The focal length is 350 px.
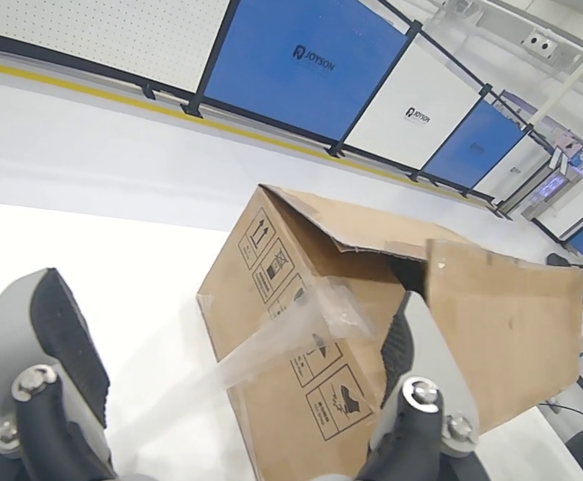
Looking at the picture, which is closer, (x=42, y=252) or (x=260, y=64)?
(x=42, y=252)

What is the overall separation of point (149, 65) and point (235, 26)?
57.5cm

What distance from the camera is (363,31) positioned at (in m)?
2.643

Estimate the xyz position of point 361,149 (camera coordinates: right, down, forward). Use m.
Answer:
(0.658, -0.861, 3.548)

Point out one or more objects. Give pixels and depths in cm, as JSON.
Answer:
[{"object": "box", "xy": [298, 302], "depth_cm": 24.6}]

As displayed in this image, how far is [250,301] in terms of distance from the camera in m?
0.305

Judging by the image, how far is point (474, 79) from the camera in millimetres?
3585

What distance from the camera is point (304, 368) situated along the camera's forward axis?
9.66 inches

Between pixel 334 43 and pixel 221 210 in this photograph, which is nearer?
pixel 221 210

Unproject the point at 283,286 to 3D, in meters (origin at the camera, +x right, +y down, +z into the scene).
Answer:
(-0.006, 0.037, 0.274)

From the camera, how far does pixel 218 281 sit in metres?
0.351

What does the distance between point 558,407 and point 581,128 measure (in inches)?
216.50

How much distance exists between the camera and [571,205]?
6.229m

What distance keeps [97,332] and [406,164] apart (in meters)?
4.120

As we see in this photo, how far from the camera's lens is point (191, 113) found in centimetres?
236.0

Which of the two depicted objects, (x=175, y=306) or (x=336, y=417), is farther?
(x=175, y=306)

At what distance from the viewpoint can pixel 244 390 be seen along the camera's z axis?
30.0 cm

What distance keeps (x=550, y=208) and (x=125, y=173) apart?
708.9cm
